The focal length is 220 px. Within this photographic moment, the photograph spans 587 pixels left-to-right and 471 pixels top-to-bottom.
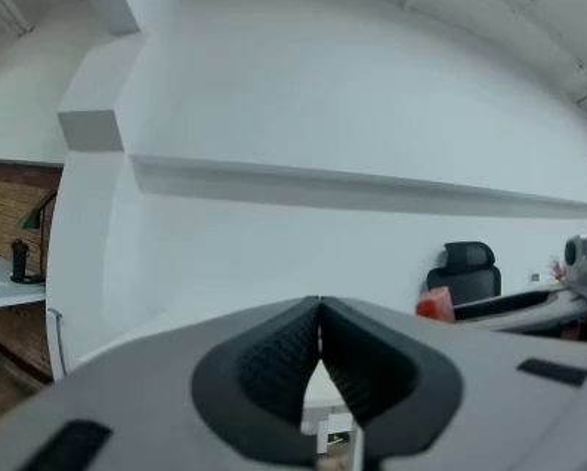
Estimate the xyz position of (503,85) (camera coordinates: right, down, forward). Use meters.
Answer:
(1.778, -1.202, 1.111)

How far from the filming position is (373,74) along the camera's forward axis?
1.019 meters

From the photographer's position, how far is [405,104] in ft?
3.346

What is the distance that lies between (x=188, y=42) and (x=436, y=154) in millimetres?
1587

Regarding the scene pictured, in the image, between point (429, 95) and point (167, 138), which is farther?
point (429, 95)

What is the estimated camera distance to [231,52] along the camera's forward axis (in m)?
0.967

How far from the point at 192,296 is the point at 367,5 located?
88.19 inches

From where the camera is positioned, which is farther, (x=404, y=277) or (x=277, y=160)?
(x=404, y=277)

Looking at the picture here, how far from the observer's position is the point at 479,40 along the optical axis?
1130 millimetres

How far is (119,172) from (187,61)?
2.266ft

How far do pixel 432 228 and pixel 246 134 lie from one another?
113.3cm

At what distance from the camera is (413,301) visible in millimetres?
1122

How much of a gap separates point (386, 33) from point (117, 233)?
200.7cm

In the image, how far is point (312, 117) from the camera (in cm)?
97.8

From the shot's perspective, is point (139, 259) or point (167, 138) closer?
point (167, 138)

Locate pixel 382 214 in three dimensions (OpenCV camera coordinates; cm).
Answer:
(47.3, -10.5, 113.1)

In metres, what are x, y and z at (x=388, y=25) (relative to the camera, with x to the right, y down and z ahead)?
(0.648, -1.477, 1.057)

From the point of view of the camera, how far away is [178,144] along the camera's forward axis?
3.065 feet

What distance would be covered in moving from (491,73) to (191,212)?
2.480 m

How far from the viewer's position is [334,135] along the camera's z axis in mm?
980

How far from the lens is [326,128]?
0.980 m
